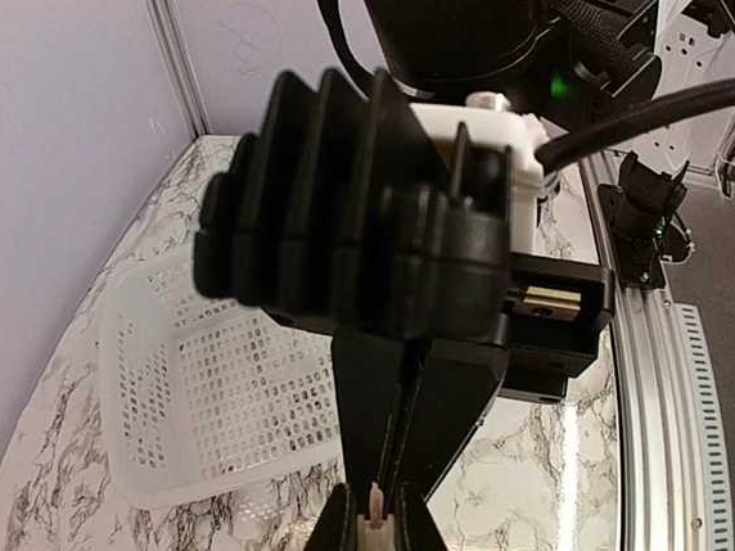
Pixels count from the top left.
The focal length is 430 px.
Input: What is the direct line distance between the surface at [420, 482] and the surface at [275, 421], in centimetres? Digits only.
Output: 35
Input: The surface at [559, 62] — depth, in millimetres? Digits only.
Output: 152
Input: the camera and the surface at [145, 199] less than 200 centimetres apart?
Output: yes
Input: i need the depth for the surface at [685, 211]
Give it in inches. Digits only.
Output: 22
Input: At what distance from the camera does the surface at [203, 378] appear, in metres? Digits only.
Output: 0.45
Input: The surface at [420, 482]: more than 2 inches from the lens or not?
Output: yes
